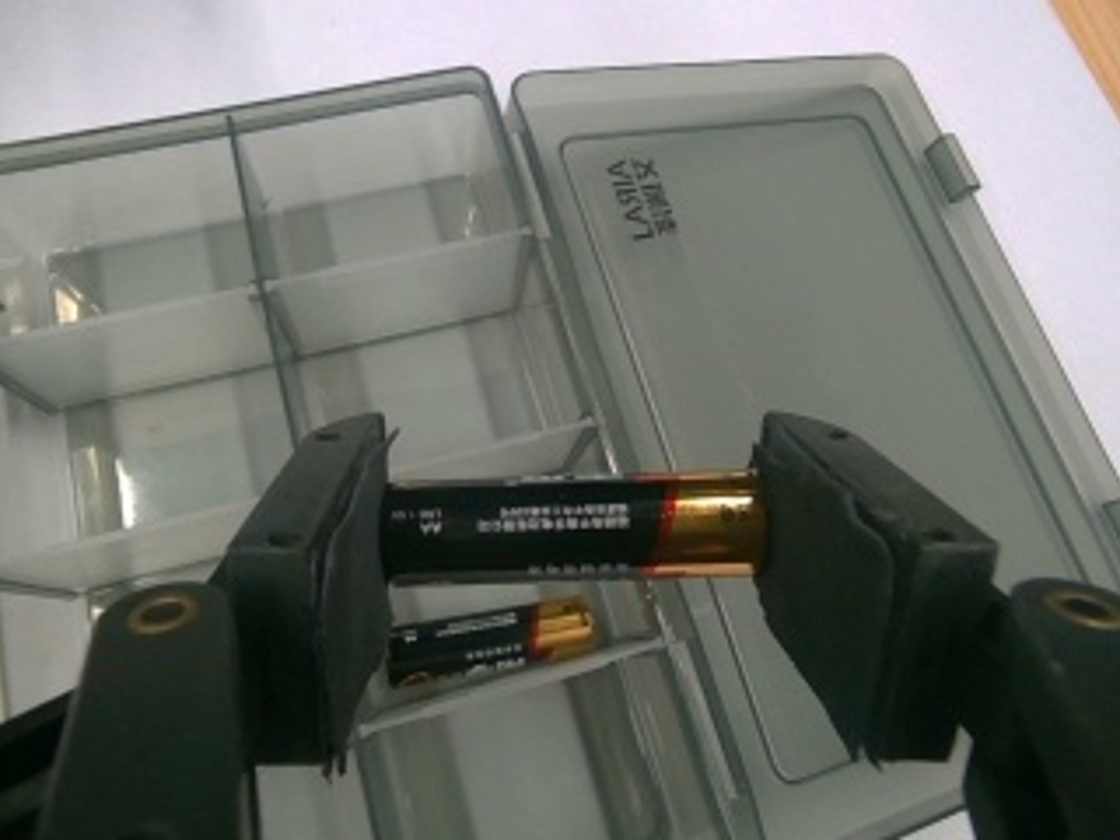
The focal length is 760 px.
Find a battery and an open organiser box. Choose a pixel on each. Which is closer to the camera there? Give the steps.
Battery: pixel (572, 526), depth ≈ 8.3 cm
Open organiser box: pixel (117, 264), depth ≈ 21.2 cm
Compare the depths: 8.3 < 21.2
Answer: battery
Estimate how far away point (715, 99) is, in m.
0.230
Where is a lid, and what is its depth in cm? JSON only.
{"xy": [796, 351], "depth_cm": 21.8}
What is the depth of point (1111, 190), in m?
0.248
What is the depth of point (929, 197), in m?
0.234
